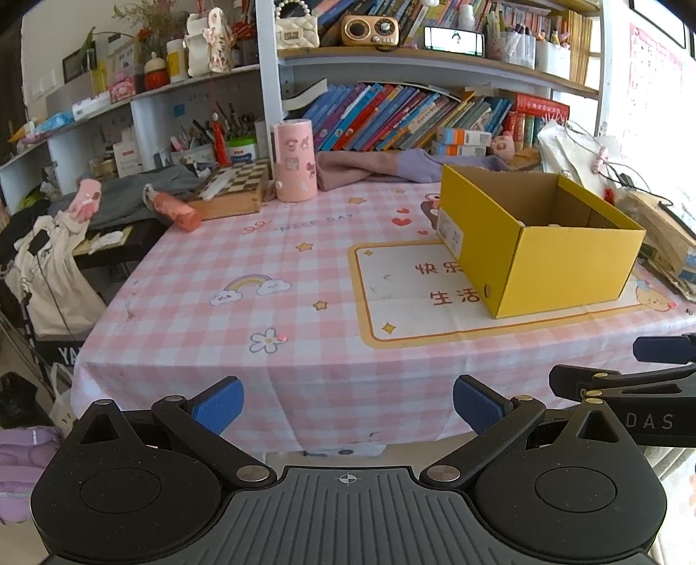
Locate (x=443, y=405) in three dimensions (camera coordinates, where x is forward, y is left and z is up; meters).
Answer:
(0.354, -0.109, -0.123)

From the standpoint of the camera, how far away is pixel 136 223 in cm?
56.5

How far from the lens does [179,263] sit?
1.512 ft

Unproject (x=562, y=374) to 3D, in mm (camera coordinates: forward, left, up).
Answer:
(150, -118, -42)

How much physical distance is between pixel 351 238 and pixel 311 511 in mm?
469

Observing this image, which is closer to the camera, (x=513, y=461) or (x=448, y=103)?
(x=513, y=461)

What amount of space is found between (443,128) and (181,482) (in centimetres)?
87.3

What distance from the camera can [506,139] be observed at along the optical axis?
2.405 ft

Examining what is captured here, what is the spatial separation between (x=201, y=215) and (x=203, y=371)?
378 mm

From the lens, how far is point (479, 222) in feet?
1.177

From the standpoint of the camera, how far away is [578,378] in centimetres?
13.7

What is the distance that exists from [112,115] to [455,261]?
1.247m

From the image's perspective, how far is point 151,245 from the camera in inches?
21.61

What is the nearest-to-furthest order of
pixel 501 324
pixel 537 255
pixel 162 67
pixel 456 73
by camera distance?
pixel 537 255
pixel 501 324
pixel 162 67
pixel 456 73

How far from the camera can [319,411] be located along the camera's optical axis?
0.348 metres

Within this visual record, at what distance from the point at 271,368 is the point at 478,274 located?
0.863 feet

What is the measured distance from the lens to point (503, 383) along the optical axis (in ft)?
1.105

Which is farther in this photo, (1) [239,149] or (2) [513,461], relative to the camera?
(1) [239,149]

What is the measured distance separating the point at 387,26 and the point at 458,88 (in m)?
0.330

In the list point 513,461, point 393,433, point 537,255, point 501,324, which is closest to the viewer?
point 513,461

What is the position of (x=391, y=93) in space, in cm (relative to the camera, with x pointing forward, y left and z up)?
(71.9, -10.8, 53.6)

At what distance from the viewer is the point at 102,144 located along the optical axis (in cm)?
85.9

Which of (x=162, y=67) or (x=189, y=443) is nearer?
(x=189, y=443)
